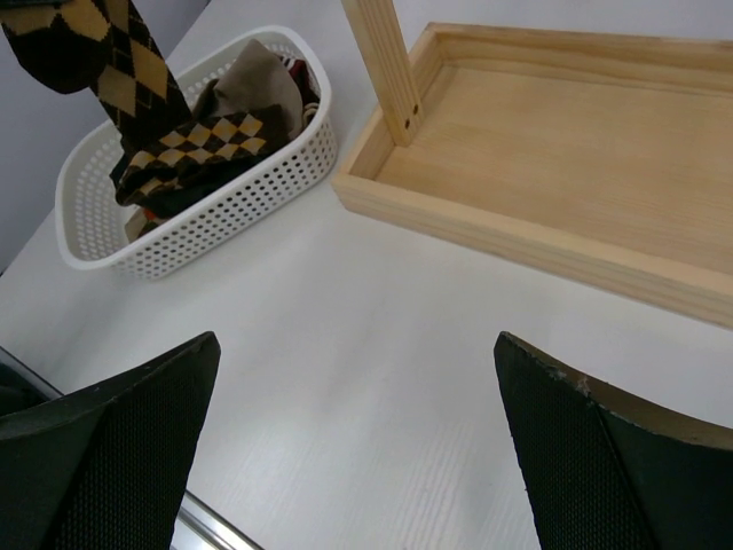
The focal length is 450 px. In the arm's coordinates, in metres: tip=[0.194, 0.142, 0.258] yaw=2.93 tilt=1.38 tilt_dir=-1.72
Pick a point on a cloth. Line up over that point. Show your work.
Cloth: at (77, 45)
Spot straight below the gripper: (458, 446)
Gap right in the image ≈ -0.237 m
Gap up in the image ≈ 0.273 m
Image right, in the arm's axes = (cos(yaw), sin(yaw)) = (cos(2.93), sin(2.93)) = (-0.978, 0.210)
Image up, in the arm's axes = (-sin(yaw), cos(yaw)) = (-0.210, -0.978)
Move = gap right * image right + gap up * image up = -0.237 * (-0.978, 0.210) + 0.273 * (-0.210, -0.978) = (0.174, -0.317) m
Goal = tip + move = (0.194, 0.142) + (0.174, -0.317) = (0.368, -0.175) m
Distance to move = sqrt(0.174^2 + (-0.317)^2) = 0.362 m
Lined up already (within 0.02 m)? 0.362 >= 0.02, so no
